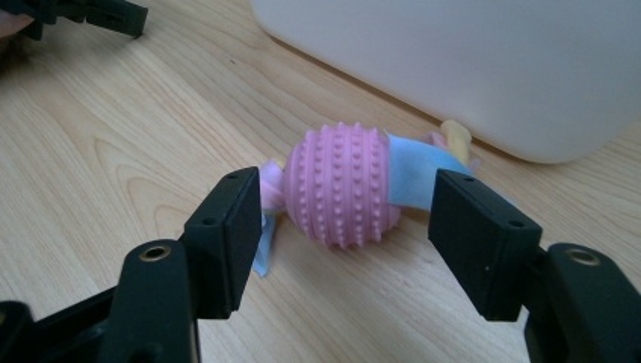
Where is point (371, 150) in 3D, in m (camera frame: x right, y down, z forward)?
(0.020, -0.012, 0.130)

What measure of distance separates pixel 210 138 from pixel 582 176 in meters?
0.22

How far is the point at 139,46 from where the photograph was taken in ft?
0.86

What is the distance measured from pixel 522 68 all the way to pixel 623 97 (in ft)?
0.12

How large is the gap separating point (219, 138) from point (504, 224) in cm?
17.6

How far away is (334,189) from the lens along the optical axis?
0.13 m

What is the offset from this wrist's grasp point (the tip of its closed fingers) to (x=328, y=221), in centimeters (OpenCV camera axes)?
(-0.5, 1.0, 2.1)

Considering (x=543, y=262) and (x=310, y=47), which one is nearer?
(x=543, y=262)

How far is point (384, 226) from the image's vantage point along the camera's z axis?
0.448 ft

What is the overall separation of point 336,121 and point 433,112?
0.06 metres

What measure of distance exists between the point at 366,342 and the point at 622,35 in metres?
0.15

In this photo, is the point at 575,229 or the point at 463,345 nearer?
the point at 463,345

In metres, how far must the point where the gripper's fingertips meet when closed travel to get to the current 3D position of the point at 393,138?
0.04

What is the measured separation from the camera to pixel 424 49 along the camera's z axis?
6.51 inches

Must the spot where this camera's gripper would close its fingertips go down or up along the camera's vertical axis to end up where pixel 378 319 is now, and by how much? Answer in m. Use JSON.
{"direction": "down", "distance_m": 0.057}

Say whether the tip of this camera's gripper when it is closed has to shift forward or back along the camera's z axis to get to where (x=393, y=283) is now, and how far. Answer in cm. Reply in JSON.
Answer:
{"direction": "forward", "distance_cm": 4.5}

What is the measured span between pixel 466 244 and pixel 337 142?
6.5 centimetres

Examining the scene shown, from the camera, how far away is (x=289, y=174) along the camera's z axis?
0.450 ft

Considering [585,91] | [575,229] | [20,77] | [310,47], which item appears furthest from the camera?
[20,77]

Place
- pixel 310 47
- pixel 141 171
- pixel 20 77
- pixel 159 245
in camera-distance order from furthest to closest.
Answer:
pixel 20 77
pixel 310 47
pixel 141 171
pixel 159 245

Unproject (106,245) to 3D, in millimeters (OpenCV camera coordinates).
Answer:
(-116, 35, 178)

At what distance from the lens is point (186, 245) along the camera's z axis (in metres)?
0.07

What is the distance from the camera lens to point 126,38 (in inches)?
10.61

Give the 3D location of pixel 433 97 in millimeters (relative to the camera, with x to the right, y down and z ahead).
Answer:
(64, -47, 184)

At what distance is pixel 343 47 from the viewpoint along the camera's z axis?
0.20 m

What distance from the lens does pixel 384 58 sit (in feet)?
0.61
